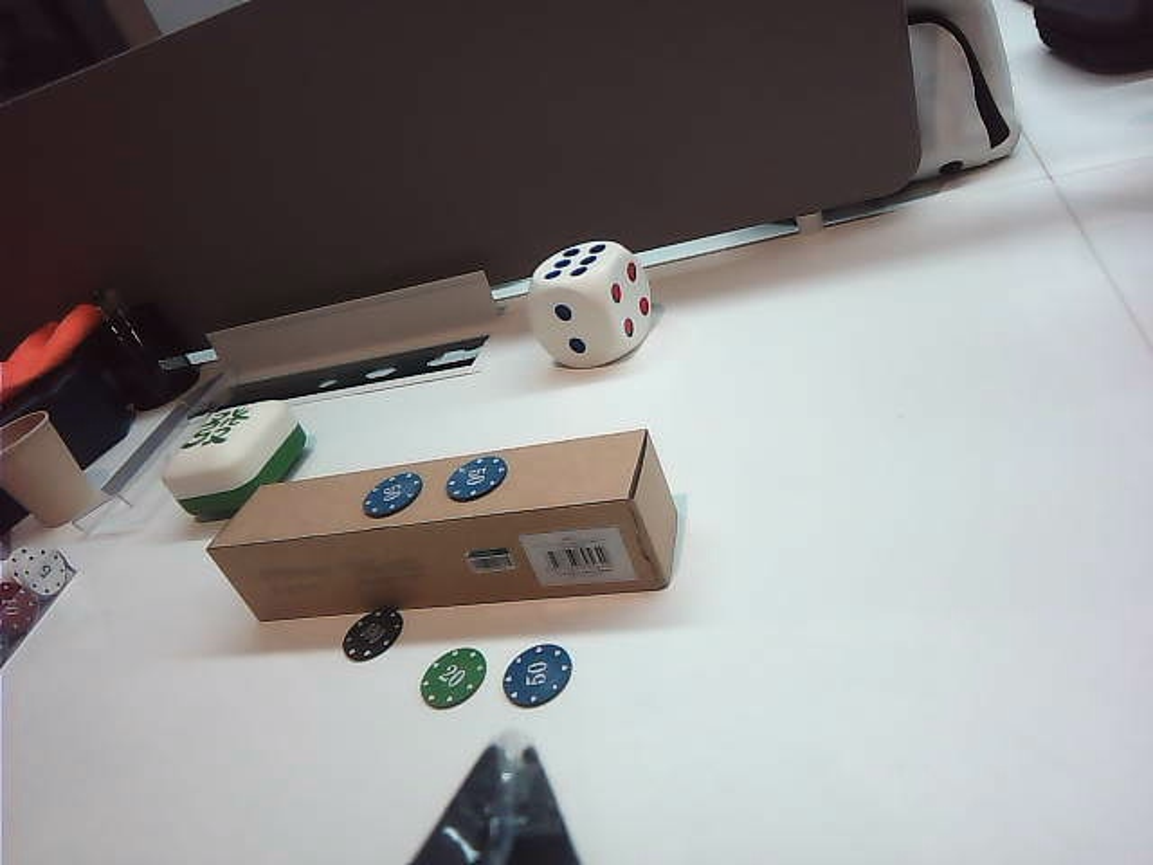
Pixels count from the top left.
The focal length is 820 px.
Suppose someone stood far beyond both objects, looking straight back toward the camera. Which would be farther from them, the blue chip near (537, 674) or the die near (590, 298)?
the blue chip
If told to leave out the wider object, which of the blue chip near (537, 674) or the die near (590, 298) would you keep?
the blue chip
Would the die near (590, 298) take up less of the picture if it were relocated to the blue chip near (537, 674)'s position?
no
